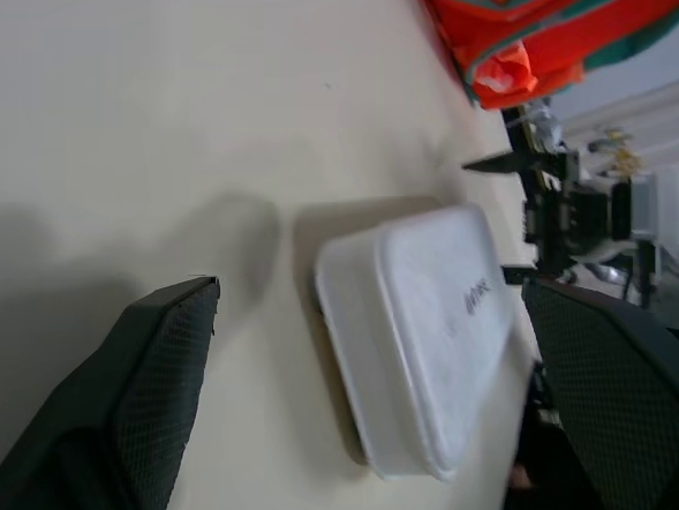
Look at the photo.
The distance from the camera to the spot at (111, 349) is 0.066 m.
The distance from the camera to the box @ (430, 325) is 0.151 m.
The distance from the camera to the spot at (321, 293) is 0.145 m.
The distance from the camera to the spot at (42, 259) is 0.084 m.
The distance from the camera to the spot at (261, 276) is 0.136 m.
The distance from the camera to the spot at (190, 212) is 0.117 m.
